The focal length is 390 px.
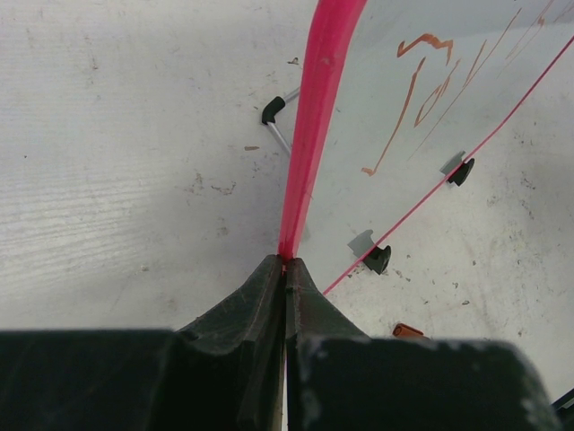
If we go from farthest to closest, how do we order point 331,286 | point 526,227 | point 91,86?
1. point 526,227
2. point 331,286
3. point 91,86

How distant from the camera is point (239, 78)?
0.318m

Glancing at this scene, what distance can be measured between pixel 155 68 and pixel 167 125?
4.3cm

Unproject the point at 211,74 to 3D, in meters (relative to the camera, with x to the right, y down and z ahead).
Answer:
(-0.059, -0.110, 0.308)

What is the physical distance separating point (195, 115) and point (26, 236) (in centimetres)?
13.9

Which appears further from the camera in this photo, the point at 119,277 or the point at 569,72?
the point at 569,72

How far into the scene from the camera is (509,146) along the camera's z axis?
0.462 m

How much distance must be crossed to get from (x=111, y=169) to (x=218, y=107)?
0.093 m

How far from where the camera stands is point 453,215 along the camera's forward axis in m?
0.409

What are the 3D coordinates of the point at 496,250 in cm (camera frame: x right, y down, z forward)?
(23.9, 3.9, 43.3)

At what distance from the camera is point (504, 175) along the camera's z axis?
1.482 ft

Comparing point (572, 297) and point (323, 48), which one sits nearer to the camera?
point (323, 48)

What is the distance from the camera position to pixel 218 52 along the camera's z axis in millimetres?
312

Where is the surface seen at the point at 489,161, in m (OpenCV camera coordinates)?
(0.236, -0.063, 0.443)

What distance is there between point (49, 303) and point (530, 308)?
0.488 metres

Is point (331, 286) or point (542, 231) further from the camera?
point (542, 231)

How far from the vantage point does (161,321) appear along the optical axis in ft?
0.898

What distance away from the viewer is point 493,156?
44.7cm

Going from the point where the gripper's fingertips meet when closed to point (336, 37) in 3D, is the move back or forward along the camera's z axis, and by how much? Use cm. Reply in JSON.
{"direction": "back", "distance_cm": 9.9}

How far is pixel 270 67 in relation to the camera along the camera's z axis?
33.1cm

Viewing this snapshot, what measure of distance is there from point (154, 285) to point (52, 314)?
63 millimetres

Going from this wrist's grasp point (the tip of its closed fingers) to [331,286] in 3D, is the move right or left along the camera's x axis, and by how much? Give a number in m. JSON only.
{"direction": "right", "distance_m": 0.039}

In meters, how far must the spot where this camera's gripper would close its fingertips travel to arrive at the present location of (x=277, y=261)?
0.015

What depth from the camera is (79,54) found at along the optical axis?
0.268 meters

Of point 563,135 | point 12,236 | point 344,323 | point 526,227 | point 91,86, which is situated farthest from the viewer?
point 563,135

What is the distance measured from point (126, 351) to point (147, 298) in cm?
25.7

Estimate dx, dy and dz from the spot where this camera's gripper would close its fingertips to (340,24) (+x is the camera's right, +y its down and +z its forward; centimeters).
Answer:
(0.7, -4.3, -10.0)
